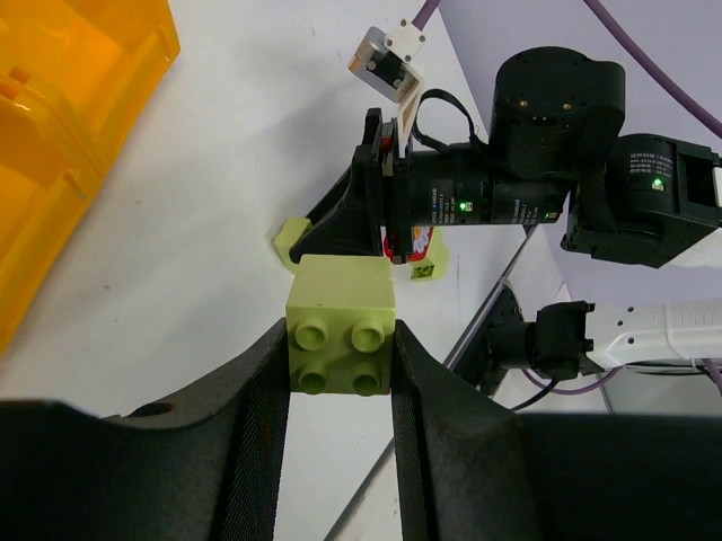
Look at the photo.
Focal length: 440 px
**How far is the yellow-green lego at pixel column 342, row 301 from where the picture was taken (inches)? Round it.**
5 in

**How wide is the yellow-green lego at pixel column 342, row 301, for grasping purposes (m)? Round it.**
0.03 m

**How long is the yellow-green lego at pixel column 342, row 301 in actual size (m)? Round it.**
0.05 m

